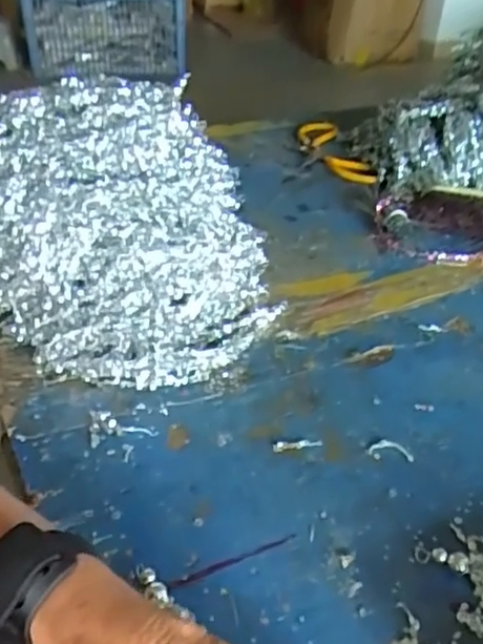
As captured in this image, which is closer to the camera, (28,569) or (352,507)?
(28,569)

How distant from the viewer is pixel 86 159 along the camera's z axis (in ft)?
1.575

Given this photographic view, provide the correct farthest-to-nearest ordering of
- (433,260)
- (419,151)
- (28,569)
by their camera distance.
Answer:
1. (419,151)
2. (433,260)
3. (28,569)

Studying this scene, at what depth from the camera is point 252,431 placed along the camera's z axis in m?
0.456

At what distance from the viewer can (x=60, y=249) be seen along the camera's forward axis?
477 mm

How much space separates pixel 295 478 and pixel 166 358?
0.455 ft

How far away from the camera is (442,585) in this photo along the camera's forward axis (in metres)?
0.359

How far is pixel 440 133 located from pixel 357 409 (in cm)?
44.3

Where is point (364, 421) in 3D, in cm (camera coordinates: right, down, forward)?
(9.1, 7.3, 46.3)

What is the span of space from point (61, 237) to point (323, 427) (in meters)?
0.237

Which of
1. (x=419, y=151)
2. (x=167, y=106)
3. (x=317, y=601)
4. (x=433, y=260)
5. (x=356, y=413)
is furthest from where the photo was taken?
(x=419, y=151)

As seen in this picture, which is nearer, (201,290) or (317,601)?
(317,601)

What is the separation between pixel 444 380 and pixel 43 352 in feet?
1.047

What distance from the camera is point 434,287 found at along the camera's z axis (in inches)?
24.71

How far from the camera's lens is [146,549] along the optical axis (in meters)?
0.377

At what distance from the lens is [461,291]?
623mm

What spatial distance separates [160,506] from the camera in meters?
0.401

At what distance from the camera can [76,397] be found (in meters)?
0.476

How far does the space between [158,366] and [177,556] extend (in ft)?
0.518

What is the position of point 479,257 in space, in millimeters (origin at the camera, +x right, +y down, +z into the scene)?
(252, -68, 667)

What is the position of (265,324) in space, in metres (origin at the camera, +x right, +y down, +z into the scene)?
(0.021, 0.002, 0.556)

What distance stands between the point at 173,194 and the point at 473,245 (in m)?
0.360

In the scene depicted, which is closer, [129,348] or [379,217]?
[129,348]
